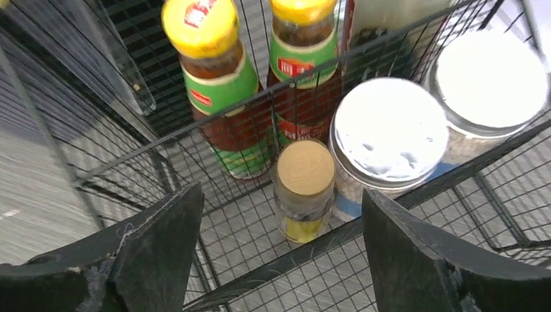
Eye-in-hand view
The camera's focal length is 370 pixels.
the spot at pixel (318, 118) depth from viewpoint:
25.3 cm
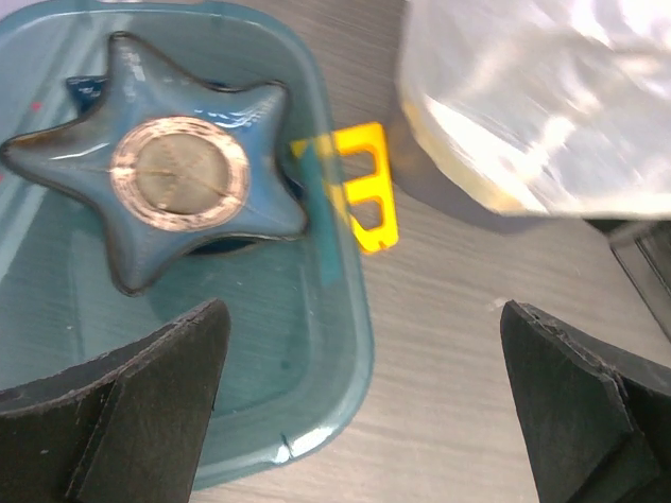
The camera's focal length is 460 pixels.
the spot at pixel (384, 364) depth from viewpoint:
42.6 cm
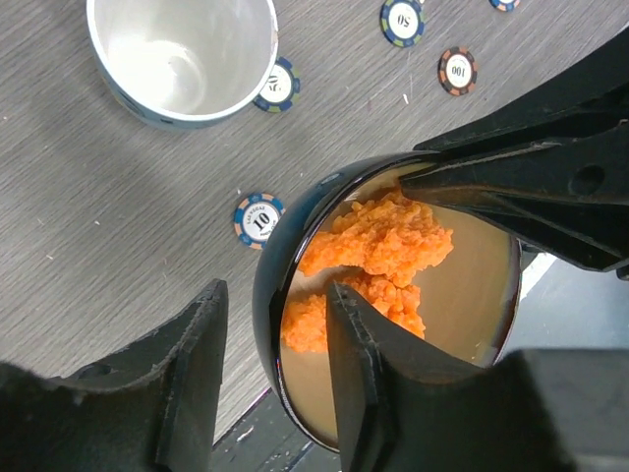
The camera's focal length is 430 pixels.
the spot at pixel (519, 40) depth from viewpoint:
39.5 cm
